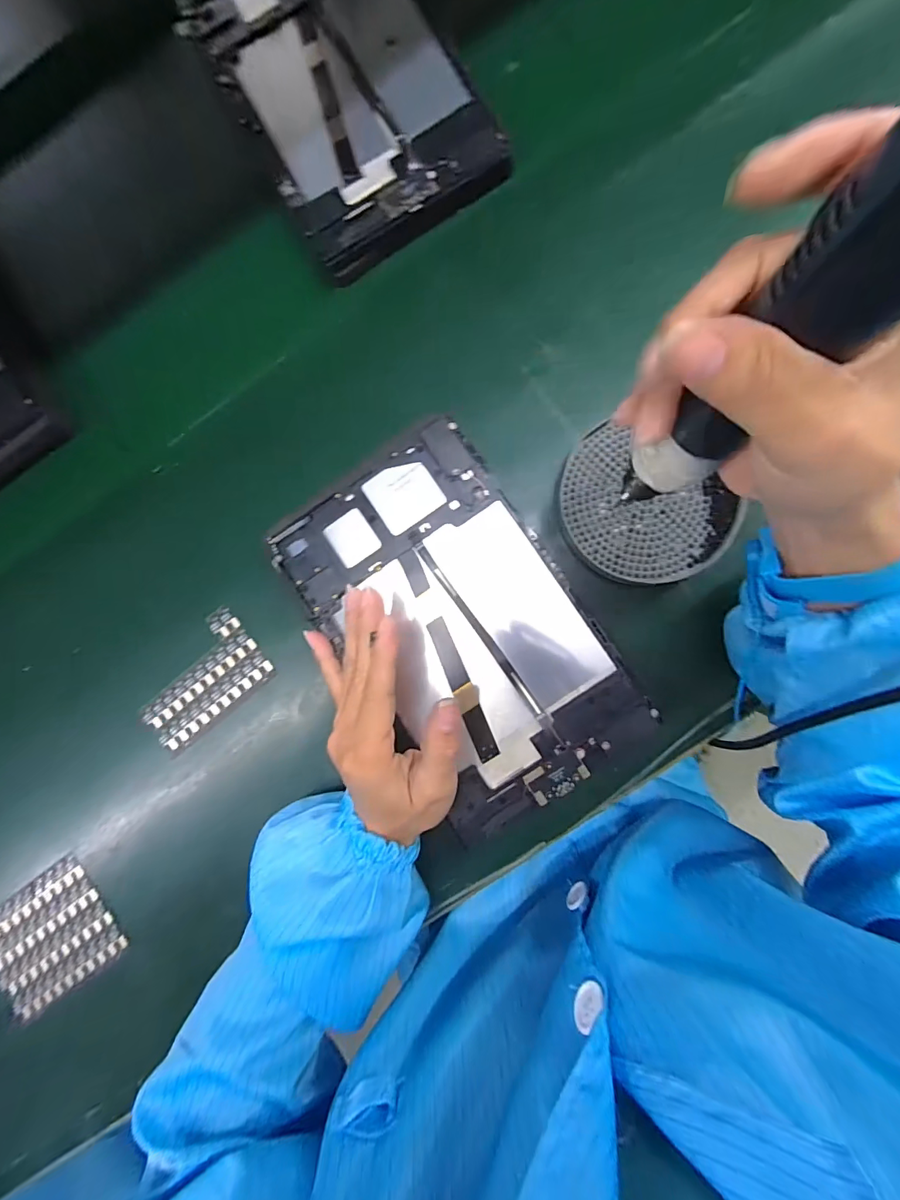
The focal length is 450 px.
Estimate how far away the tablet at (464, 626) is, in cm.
28.9
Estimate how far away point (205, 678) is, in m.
0.322
